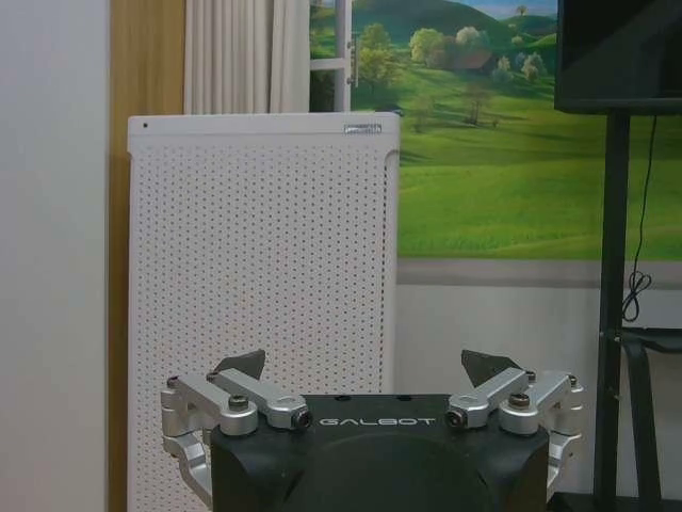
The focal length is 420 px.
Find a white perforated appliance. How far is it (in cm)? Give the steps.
Location: (263, 213)
Opposite edges: (129, 312), (393, 313)
Span in the image = sqrt((393 - 129)^2 + (313 - 312)^2) = 264 px
Physical span ≈ 53.1 cm
Depth = focal length * physical span / span in the image = 420 * 53.1 / 264 = 84.5 cm
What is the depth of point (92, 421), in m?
0.91
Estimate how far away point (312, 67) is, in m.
1.32
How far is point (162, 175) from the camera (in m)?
0.83
